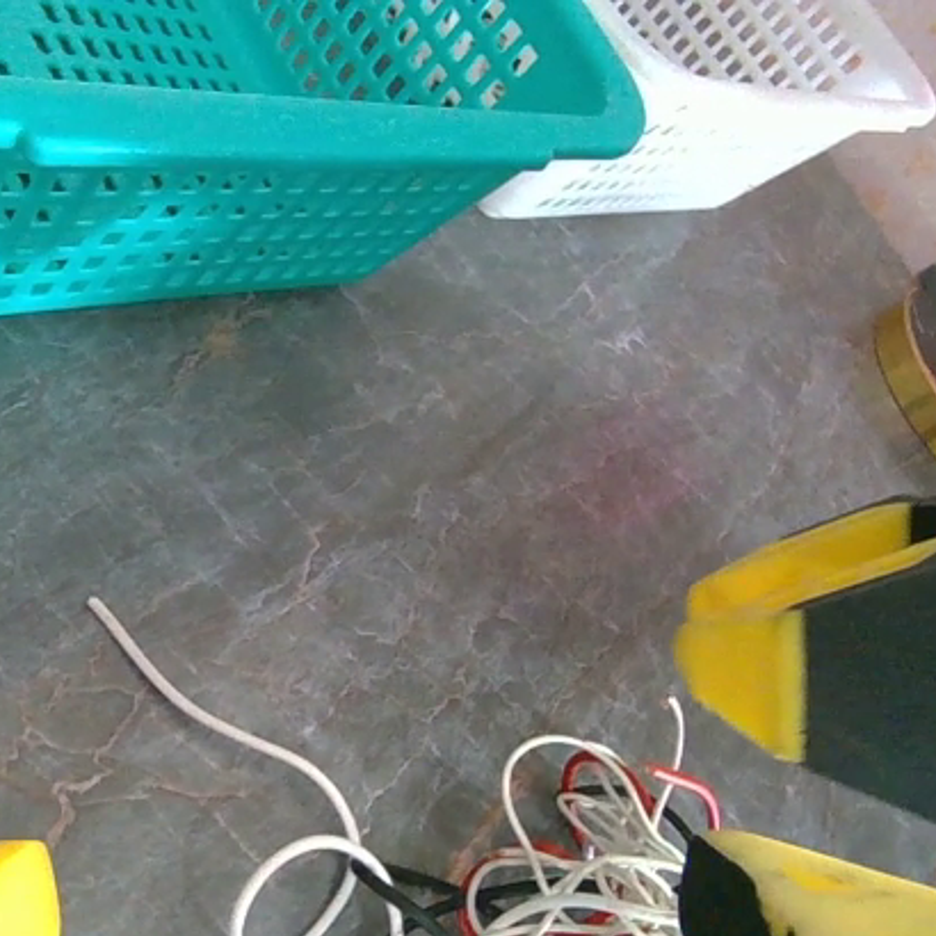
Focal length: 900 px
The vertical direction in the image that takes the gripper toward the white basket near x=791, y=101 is up.
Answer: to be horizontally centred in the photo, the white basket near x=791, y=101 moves left.
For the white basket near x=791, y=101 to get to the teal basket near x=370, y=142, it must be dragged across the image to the left.
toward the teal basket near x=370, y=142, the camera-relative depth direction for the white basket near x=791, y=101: closer
